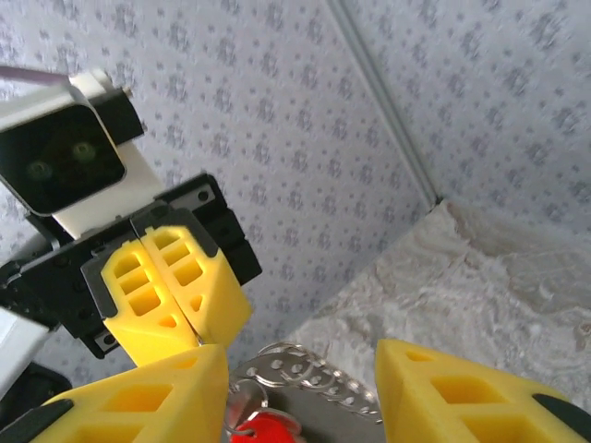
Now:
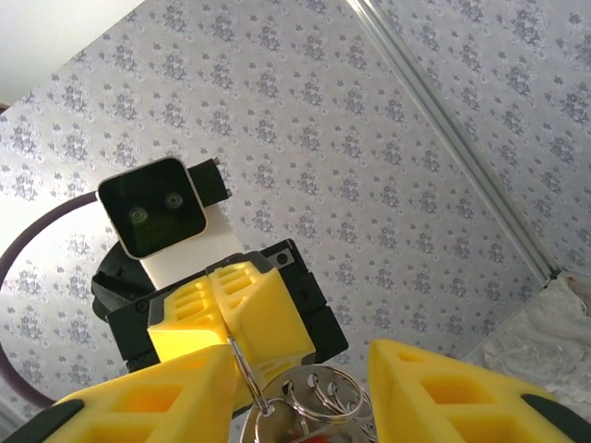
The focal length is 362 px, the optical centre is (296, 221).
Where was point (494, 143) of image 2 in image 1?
[402, 76]
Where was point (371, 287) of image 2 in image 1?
[282, 208]
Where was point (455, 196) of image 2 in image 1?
[364, 124]
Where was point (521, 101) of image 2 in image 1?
[428, 35]
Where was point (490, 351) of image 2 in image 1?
[381, 264]
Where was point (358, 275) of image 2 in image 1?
[271, 196]
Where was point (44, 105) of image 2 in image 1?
out of view
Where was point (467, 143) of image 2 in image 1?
[379, 74]
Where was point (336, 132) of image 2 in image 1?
[254, 47]
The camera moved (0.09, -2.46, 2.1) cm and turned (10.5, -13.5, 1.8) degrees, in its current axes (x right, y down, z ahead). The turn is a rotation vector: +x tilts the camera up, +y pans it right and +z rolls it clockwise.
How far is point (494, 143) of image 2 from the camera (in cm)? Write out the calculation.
Same point in image 1: (402, 76)
Lens distortion: small
Corrected for the turn = (402, 76) rotated by (-10.5, 13.5, -1.8) degrees = (490, 134)
Shift in y = 134 - 143 = -9 px, too small to triangulate
Depth ≈ 68.0 cm
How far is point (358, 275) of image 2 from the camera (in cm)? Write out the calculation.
Same point in image 1: (271, 196)
Lens distortion: small
Corrected for the turn = (271, 196) rotated by (-10.5, 13.5, -1.8) degrees = (357, 262)
Shift in y = 262 - 275 = -13 px
Pixels from centre = 262 - 221 = 41 px
Depth = (focal length × move down - pixels from centre × move ahead) / shift = (362 × (-2.46) - 41 × 2.1) / (-13) = (-890.52 - 86.1) / (-13) = -976.62 / (-13) = 75.1 cm
